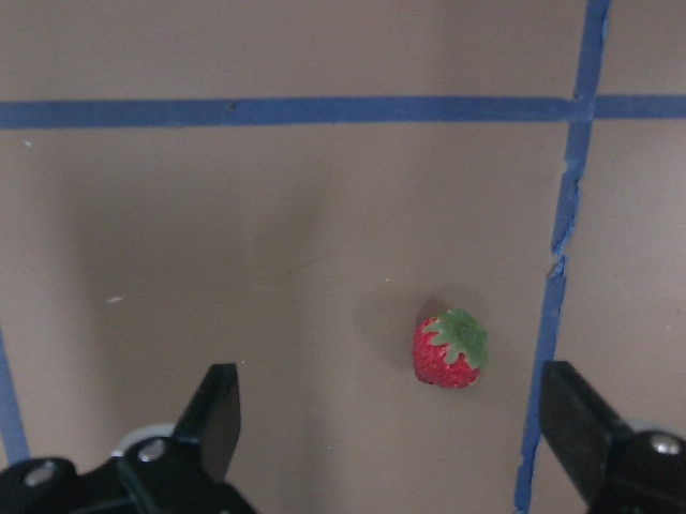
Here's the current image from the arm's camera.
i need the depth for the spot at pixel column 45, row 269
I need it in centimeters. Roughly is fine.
20 centimeters
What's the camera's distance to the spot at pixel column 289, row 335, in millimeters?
217 millimeters
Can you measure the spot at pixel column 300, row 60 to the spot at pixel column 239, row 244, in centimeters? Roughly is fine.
7 centimeters
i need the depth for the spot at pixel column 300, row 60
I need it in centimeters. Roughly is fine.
18 centimeters
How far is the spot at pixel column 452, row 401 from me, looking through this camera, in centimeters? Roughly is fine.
24 centimeters
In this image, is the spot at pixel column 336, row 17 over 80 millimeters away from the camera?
yes
